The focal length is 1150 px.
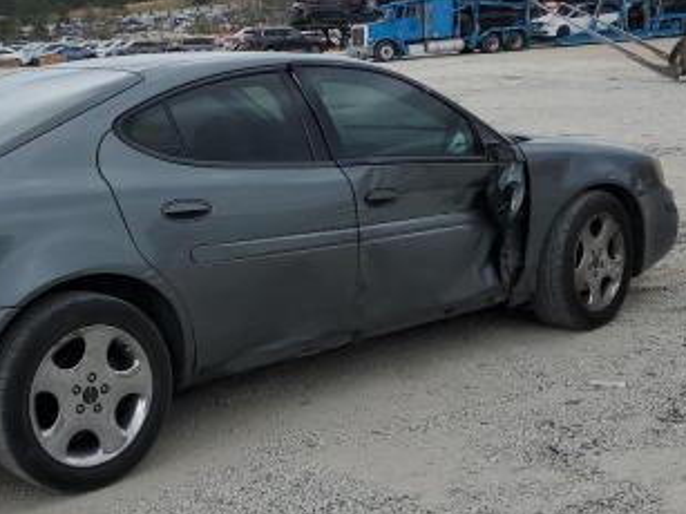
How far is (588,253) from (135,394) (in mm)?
2649

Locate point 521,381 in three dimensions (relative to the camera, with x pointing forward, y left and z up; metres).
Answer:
(5.04, -0.75, -0.53)

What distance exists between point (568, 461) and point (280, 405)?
1193 mm

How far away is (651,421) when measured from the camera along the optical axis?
180 inches

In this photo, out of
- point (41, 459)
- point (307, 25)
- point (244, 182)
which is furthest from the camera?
point (307, 25)

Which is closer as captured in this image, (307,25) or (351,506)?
(351,506)

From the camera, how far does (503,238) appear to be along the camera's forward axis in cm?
536

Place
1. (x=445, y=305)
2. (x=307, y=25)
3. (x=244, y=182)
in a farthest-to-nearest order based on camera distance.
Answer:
(x=307, y=25) > (x=445, y=305) > (x=244, y=182)

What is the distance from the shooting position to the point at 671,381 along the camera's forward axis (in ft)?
16.6

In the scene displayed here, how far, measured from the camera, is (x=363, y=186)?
4.72 meters

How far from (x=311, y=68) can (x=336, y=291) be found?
95 cm

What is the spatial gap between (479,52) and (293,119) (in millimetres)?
35972

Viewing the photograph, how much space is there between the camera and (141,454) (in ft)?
13.0

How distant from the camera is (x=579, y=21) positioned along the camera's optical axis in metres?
38.8

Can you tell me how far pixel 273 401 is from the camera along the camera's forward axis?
479 centimetres

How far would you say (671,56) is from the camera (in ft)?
74.8

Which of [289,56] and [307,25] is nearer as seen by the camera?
[289,56]

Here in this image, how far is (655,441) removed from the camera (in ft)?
14.3

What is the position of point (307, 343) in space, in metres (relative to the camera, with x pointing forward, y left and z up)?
(4.54, 0.14, -0.34)

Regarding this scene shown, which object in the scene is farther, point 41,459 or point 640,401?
point 640,401

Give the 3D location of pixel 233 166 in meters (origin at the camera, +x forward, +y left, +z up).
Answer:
(4.35, 0.42, 0.34)

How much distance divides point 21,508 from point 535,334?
9.30ft

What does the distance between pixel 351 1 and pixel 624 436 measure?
49012mm
